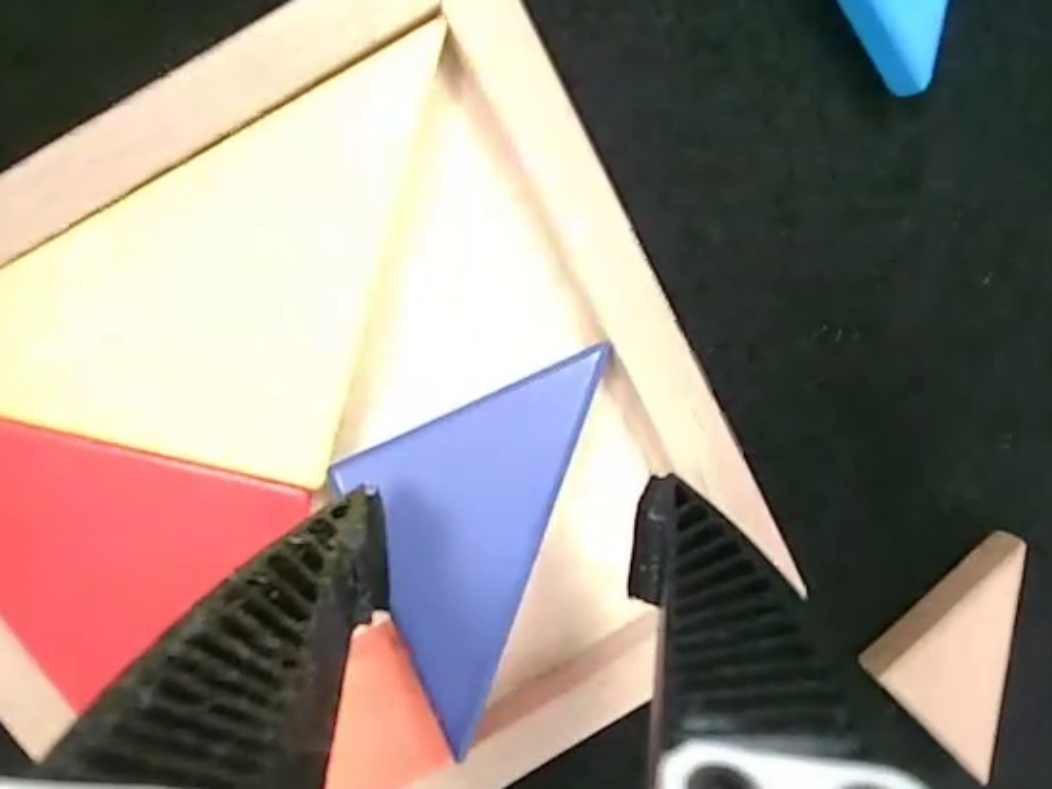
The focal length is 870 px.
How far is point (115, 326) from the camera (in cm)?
13.3
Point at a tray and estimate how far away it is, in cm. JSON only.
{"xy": [621, 297], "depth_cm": 14.6}
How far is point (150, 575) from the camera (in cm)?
14.0
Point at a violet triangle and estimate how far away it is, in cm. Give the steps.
Location: (478, 529)
Edge pixels: (329, 478), (536, 553)
Apparent size = sqrt((536 - 329)^2 + (553 - 478)^2) = 220 px
Real size: about 3.7 cm
Distance from the camera = focal length * real size / apparent size = 870 * 3.7 / 220 = 14.6 cm
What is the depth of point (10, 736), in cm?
14.7
